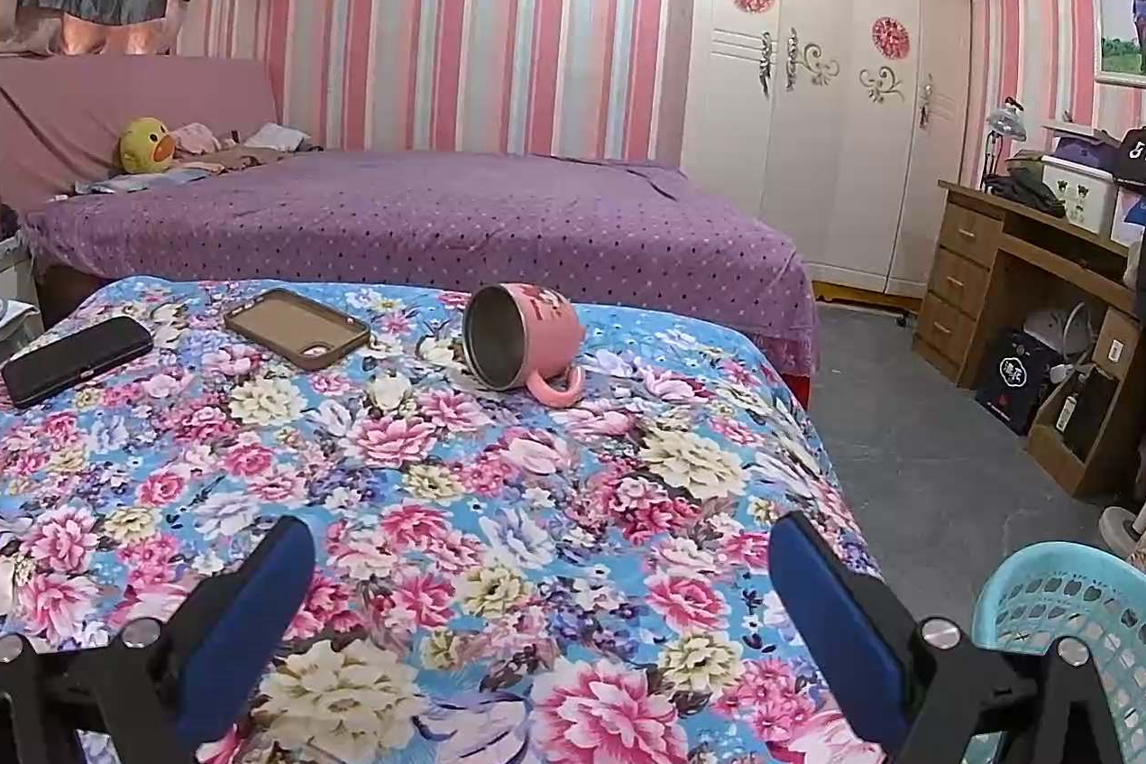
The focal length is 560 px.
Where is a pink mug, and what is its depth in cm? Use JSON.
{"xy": [523, 348], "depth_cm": 37.6}
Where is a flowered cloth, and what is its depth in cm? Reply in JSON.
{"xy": [374, 483], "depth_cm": 30.0}
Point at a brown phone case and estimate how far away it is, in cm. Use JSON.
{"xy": [297, 327], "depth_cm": 46.3}
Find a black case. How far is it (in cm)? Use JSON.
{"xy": [76, 360], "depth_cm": 35.8}
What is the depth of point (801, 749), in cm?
15.8
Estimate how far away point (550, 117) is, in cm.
274.6
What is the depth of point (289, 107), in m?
2.717
